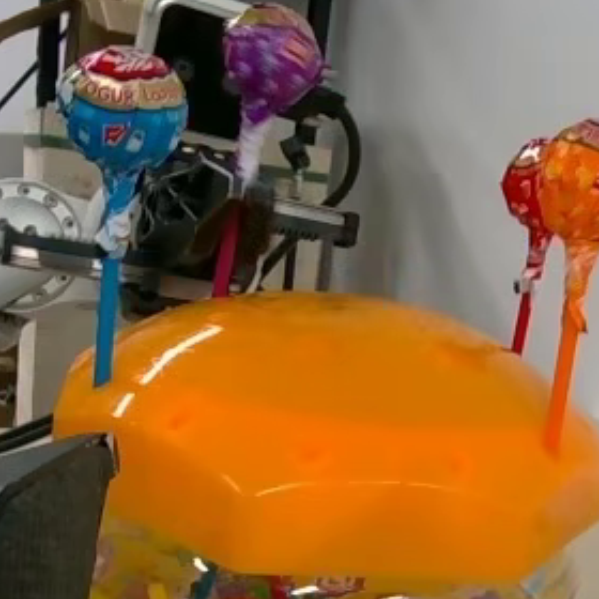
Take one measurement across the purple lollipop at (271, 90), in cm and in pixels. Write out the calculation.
Real size ≈ 1.8 cm
Opposite edges: (241, 94), (317, 84)
Size in the image = √((317 - 241)² + (94 - 84)²) = 77 px
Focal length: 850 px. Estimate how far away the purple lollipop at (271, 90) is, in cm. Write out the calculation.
Distance from the camera = focal length · real size / size in the image = 850 · 1.8 / 77 = 19.9 cm
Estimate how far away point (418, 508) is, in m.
0.16
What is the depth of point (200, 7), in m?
0.28
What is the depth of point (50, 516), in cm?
8.1
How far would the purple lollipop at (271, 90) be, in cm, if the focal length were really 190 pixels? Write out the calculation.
Distance from the camera = focal length · real size / size in the image = 190 · 1.8 / 77 = 4.4 cm
